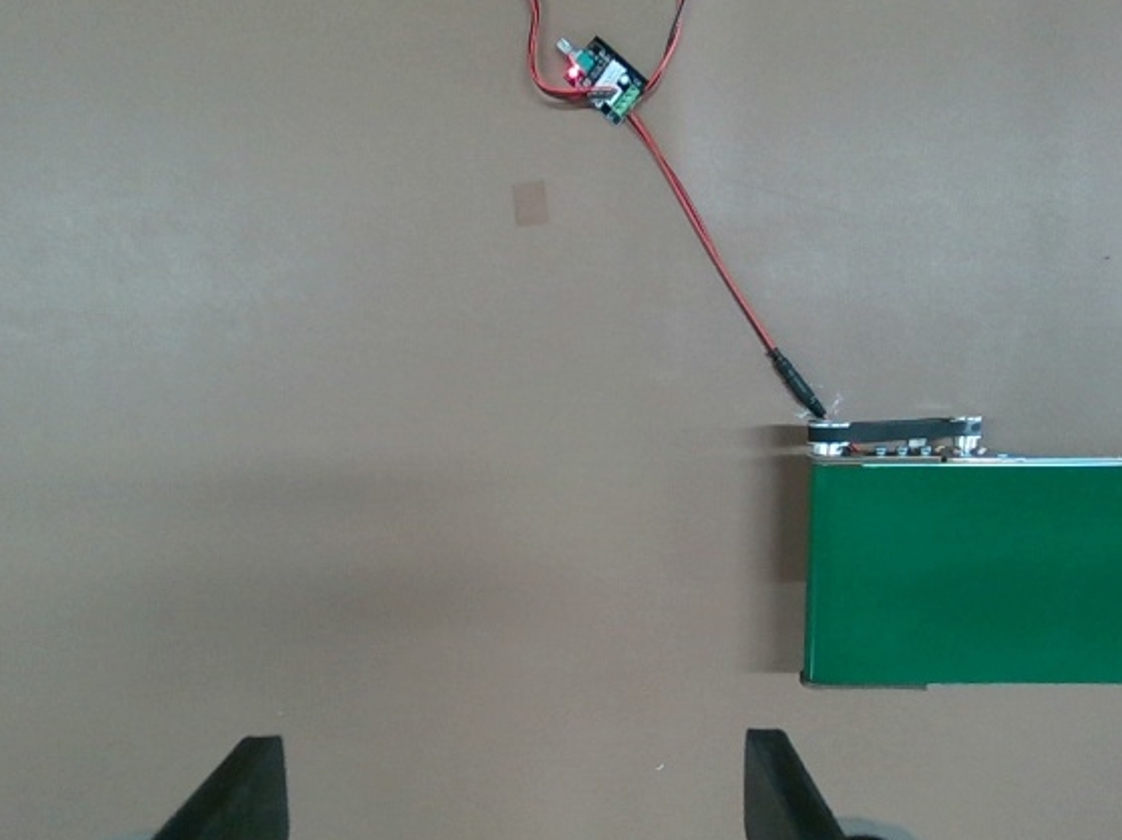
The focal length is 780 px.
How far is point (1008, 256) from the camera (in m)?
0.54
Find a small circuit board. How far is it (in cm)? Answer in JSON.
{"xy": [600, 71], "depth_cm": 52.5}
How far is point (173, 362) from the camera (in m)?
0.58
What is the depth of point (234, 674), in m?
0.61
